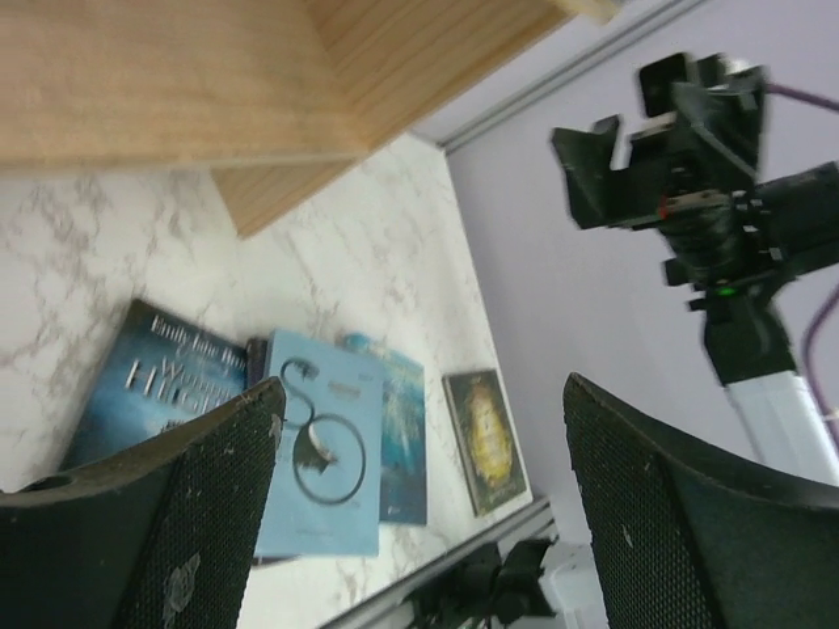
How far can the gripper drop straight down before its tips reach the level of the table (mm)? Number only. 388
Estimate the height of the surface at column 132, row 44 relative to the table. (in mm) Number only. 215
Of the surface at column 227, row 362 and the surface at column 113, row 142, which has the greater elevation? surface at column 113, row 142
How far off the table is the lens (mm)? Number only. 481
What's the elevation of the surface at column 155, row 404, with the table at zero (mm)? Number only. 22
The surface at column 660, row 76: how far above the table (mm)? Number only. 446
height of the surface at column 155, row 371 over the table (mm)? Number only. 22
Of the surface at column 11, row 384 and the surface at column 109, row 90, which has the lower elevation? surface at column 11, row 384
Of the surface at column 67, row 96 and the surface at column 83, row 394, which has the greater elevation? surface at column 67, row 96
